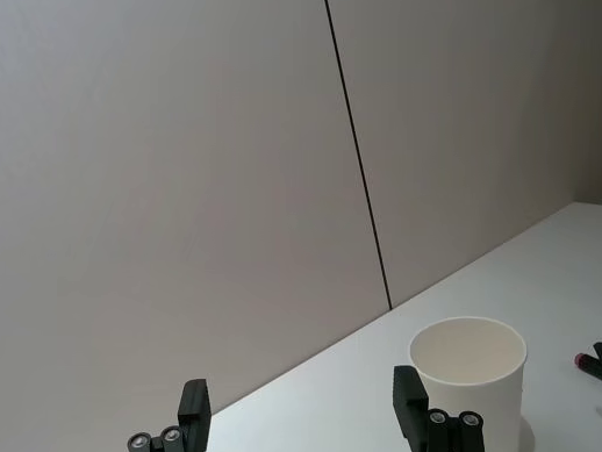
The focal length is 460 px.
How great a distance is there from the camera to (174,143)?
0.450 m

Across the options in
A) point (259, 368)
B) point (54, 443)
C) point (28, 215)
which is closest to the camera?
point (28, 215)

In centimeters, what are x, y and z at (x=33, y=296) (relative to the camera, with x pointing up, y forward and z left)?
(-6.5, 40.4, 24.5)

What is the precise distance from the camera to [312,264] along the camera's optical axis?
55.8 cm

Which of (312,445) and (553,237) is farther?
(553,237)

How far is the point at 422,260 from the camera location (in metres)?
0.654

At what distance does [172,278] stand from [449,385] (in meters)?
0.285

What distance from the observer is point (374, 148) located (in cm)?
57.6

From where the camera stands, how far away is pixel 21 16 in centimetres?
36.9

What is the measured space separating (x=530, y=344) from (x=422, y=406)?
40.5 centimetres

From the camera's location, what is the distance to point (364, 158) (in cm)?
57.1

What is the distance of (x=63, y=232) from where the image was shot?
41.0 cm

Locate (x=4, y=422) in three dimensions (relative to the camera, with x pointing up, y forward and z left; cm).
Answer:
(-18.3, 40.7, 27.6)

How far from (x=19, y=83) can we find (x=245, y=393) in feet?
1.295

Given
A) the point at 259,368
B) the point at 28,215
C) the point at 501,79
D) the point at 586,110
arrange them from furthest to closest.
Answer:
the point at 586,110
the point at 501,79
the point at 259,368
the point at 28,215

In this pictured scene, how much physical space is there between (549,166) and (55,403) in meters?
0.769

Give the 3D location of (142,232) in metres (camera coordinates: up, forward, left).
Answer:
(-0.007, 0.447, 0.157)

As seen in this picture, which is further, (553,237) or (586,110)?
(586,110)

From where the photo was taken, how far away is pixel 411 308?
0.621m

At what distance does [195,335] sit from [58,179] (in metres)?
0.212

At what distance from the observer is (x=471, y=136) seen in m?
0.656

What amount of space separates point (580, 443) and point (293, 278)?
0.315m

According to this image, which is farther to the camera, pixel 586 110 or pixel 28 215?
pixel 586 110
